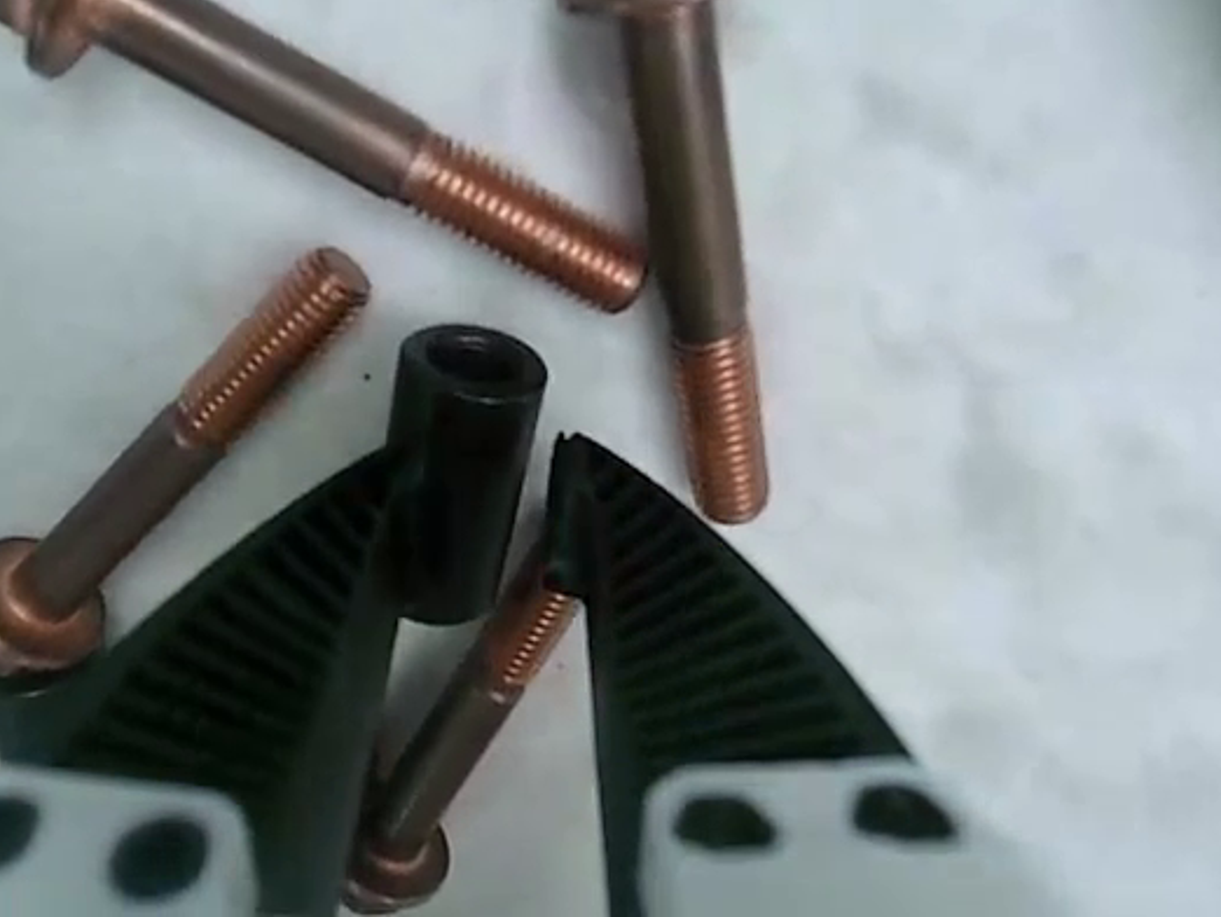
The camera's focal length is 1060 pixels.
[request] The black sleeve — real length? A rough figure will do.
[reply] 0.04 m end to end.
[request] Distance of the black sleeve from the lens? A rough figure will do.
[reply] 0.12 m, roughly.
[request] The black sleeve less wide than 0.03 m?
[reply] Yes
